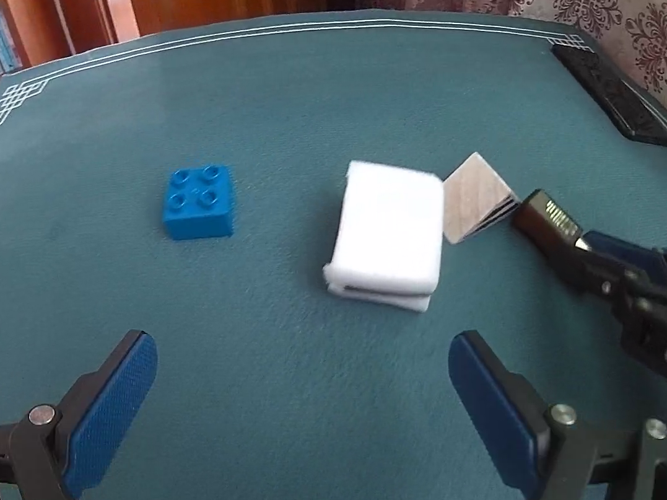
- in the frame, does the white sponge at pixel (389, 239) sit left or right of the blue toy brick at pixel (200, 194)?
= right
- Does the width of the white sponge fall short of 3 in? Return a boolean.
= True
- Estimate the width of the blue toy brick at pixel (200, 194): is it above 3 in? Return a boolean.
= False
